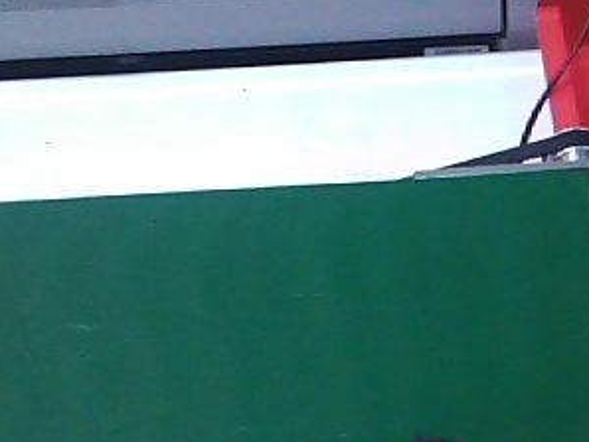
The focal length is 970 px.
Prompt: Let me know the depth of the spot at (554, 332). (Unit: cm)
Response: Depth: 32.0 cm.

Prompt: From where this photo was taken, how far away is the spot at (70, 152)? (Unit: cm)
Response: Looks like 56.1 cm.

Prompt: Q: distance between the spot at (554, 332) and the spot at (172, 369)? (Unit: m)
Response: Around 0.130 m.

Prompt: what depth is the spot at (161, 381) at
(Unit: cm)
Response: The camera is 33.3 cm from the spot at (161, 381).

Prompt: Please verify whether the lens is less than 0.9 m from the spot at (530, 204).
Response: Yes.

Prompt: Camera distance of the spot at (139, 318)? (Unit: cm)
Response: Looks like 35.6 cm.

